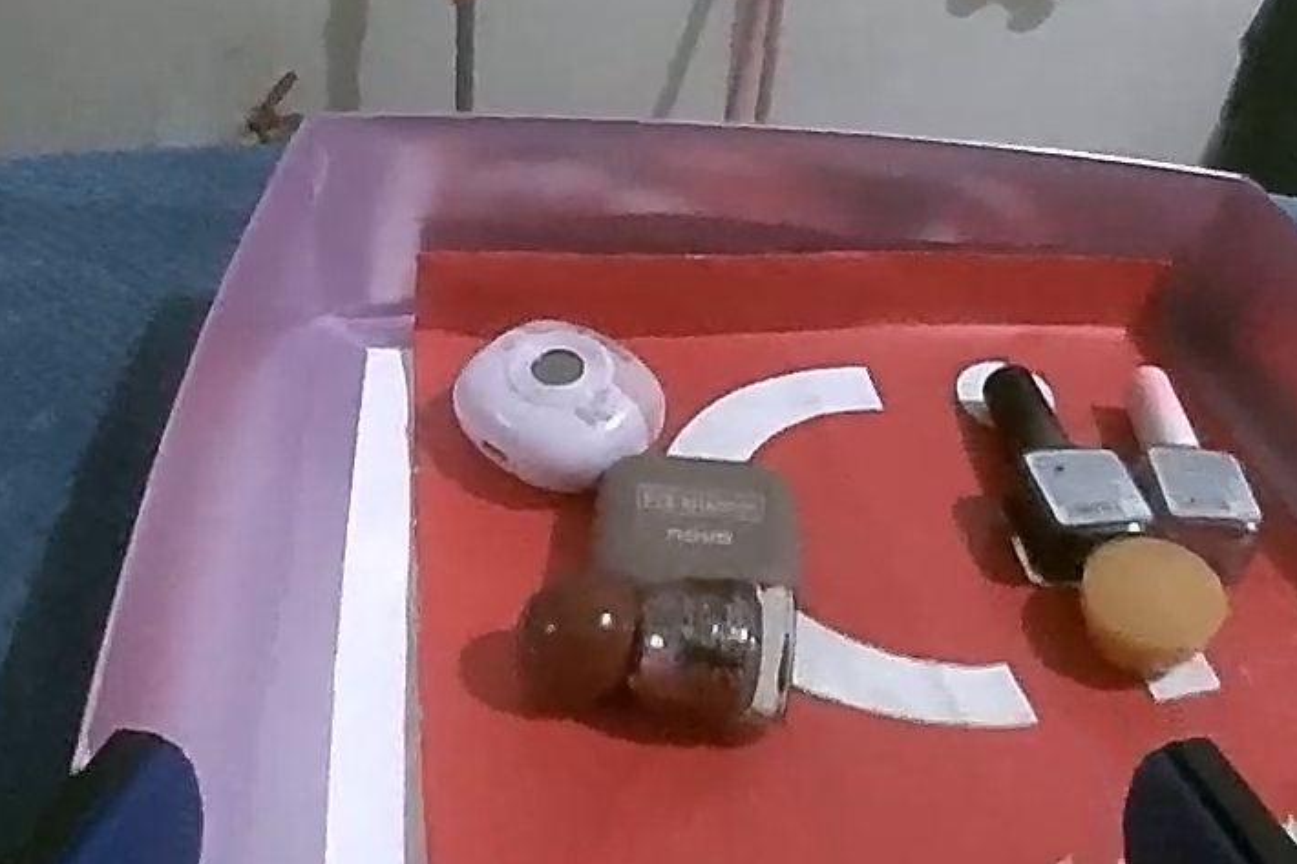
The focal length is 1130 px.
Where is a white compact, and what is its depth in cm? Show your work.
Pixel: (558, 402)
Edge pixels: (508, 472), (605, 338)
Size in the image = √((605 − 508)² + (472 − 338)²) = 165 px
True size ≈ 4.3 cm
Depth = focal length × true size ÷ size in the image = 1130 × 4.3 ÷ 165 = 29.4 cm
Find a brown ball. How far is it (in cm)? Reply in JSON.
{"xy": [576, 649], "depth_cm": 22.2}
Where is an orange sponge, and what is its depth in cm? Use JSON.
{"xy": [1157, 603], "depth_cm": 25.2}
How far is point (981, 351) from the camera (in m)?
0.36
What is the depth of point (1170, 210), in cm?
35.5
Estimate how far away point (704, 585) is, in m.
0.23
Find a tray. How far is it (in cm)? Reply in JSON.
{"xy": [229, 539], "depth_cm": 22.4}
